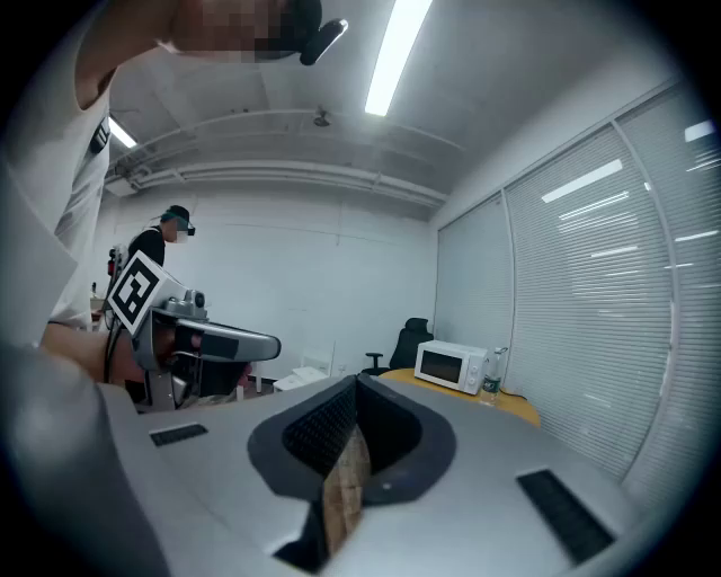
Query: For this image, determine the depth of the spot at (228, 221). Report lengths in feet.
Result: 6.4
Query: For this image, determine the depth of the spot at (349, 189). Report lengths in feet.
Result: 7.7
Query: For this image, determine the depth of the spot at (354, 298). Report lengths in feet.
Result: 7.3
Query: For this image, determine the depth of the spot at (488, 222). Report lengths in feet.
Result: 4.5
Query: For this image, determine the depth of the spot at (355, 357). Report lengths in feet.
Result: 7.0
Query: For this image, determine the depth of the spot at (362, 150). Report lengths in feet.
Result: 6.7
